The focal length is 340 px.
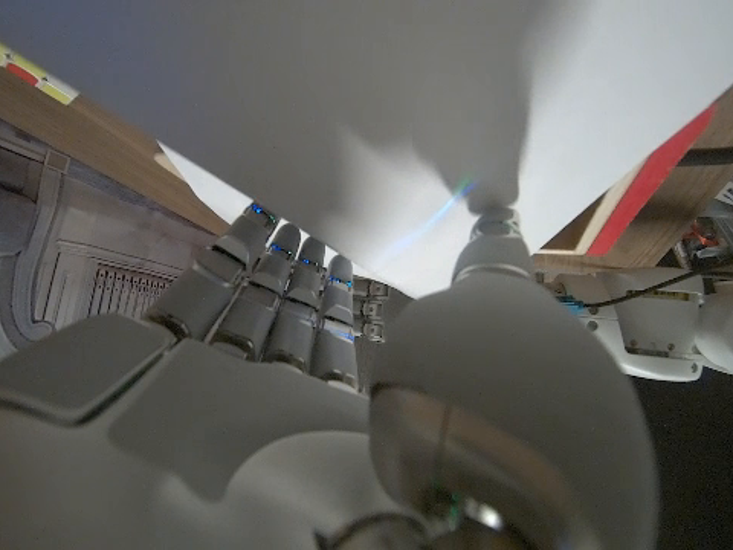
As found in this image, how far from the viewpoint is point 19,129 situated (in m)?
0.439

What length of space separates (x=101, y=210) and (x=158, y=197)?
0.087 metres

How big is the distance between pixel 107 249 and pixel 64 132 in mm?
185

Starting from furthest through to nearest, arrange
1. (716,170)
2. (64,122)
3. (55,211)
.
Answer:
1. (55,211)
2. (64,122)
3. (716,170)

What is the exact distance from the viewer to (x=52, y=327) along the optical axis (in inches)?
18.86

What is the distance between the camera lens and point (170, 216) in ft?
2.084

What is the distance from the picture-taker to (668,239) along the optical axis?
373mm

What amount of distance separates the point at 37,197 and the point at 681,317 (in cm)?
77.6

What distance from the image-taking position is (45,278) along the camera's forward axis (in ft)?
1.539

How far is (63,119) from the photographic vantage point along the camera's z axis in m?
0.389

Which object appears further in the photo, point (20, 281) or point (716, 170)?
point (20, 281)

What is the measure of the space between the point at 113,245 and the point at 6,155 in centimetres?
16.8

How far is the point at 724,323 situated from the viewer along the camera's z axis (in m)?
0.306

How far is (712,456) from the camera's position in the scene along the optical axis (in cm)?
111.2

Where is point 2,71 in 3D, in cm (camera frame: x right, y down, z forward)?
(-37.4, -19.3, 32.8)

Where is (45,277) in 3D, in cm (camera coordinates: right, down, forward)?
(-47.7, 0.3, 46.9)

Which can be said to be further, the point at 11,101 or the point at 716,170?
the point at 11,101

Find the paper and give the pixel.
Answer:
[463, 106]
